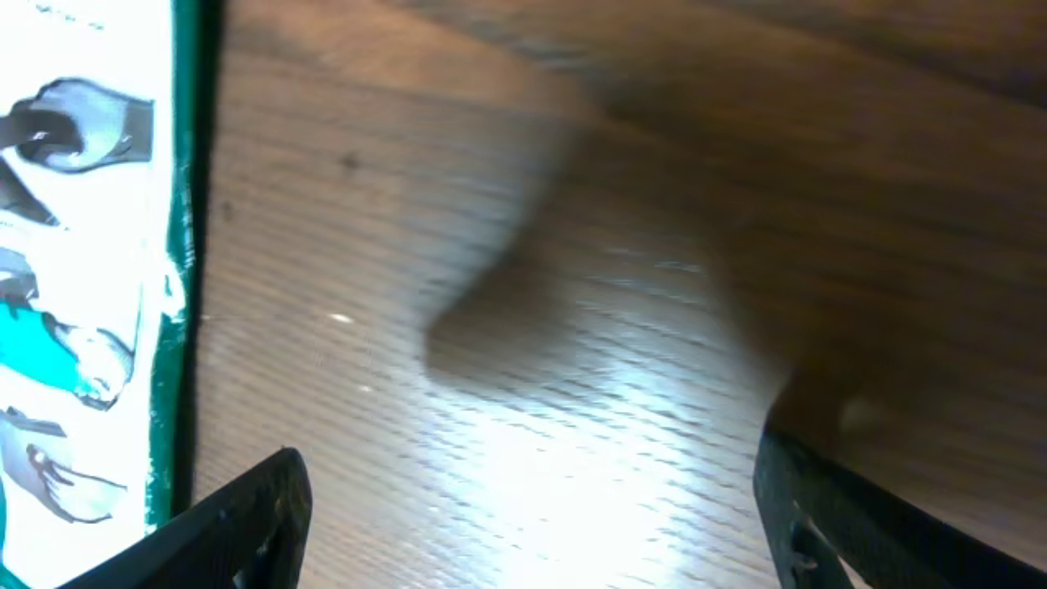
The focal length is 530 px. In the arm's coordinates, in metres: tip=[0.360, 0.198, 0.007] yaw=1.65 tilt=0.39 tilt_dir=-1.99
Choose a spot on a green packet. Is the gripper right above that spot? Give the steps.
Green packet: at (100, 89)
Where the gripper would land: (548, 438)
Error right in the image ≈ -0.098 m
Error up in the image ≈ 0.072 m
Image right, in the arm's axes = (cos(yaw), sin(yaw)) = (cos(1.65), sin(1.65)) = (-0.079, 0.997)
Image up, in the arm's axes = (-sin(yaw), cos(yaw)) = (-0.997, -0.079)
Move = error right × image right + error up × image up = -0.098 × (-0.079, 0.997) + 0.072 × (-0.997, -0.079) = (-0.064, -0.103) m
New position = tip + move = (0.360, 0.198) + (-0.064, -0.103) = (0.296, 0.095) m
Length of the move = √((-0.064)² + (-0.103)²) = 0.121 m
Lined up (within 0.02 m)? 0.121 ≥ 0.02, so no
